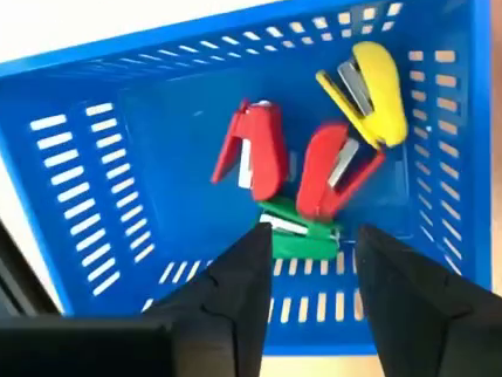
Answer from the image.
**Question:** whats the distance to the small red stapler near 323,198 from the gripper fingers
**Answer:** 5 cm

